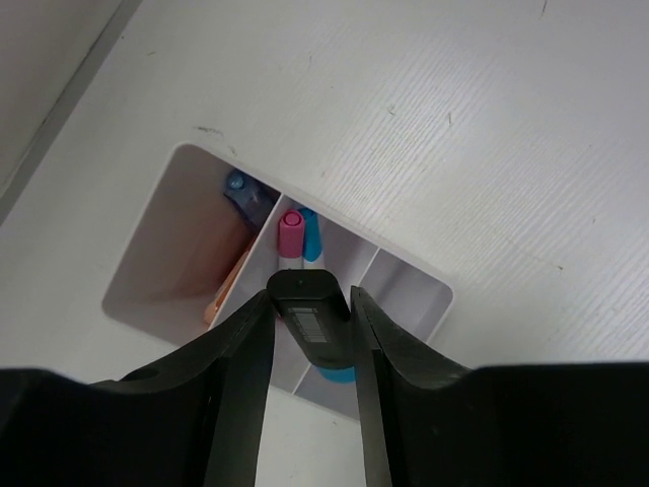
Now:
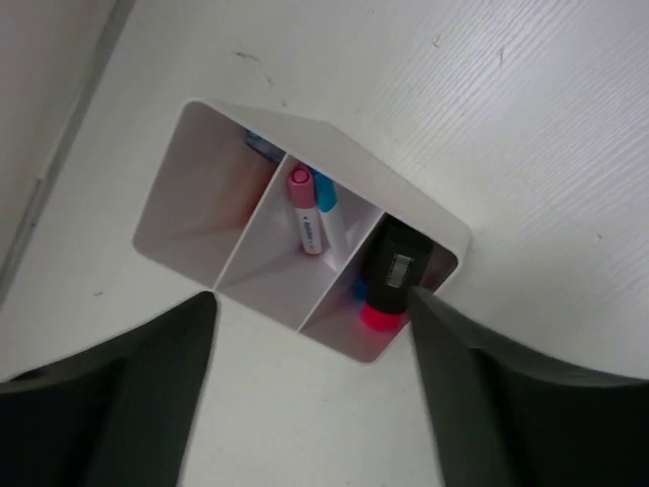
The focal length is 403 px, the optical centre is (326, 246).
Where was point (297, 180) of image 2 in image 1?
[290, 223]
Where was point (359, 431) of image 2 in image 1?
out of view
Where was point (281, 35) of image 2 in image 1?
[244, 109]
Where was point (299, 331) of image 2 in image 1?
[294, 393]
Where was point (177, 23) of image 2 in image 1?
[135, 103]
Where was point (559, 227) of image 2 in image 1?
[524, 264]
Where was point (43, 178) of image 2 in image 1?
out of view
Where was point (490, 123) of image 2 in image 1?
[448, 176]
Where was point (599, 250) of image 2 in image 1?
[563, 280]
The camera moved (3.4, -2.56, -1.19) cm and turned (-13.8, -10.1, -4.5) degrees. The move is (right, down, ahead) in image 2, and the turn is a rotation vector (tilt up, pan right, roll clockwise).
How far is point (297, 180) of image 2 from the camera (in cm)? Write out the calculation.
Match in image 1: (290, 223)
Lens distortion: small
Corrected for the turn = (290, 223) rotated by (13.8, 10.1, 4.5) degrees = (367, 122)
Parallax in x = 367 − 297 = 70 px
Pixels from centre = 367 − 326 = 41 px
Depth = (focal length × move right − pixels from centre × move ahead) / parallax = (403 × 3.4 − 41 × (-1.19)) / 70 = (1370.2 − (-48.79)) / 70 = 1418.99 / 70 = 20.3 cm
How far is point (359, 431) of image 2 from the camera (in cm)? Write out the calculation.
Match in image 1: out of view, so can't triangulate
Depth ≈ 34.6 cm
